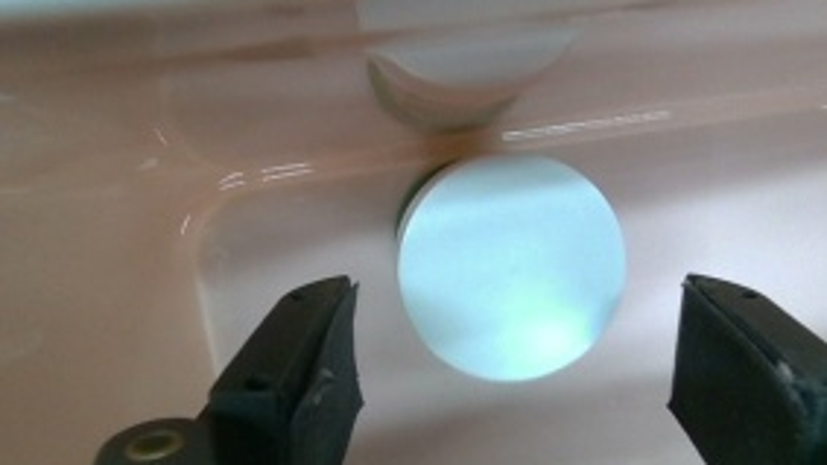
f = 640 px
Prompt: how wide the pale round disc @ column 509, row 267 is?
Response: roughly 39 millimeters

